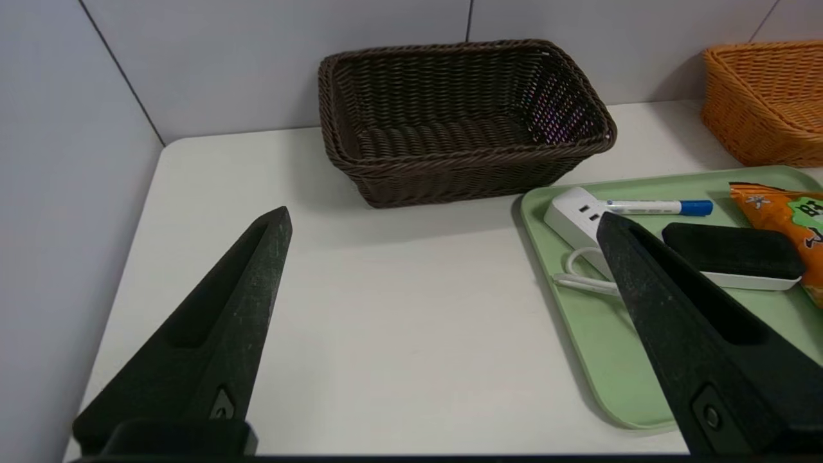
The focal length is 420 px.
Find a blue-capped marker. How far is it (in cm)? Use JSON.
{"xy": [696, 208], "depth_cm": 46.4}
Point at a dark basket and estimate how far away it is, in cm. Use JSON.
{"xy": [461, 121], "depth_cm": 55.8}
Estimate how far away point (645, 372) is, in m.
0.361
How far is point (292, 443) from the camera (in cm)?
32.3
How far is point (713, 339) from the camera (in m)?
0.077
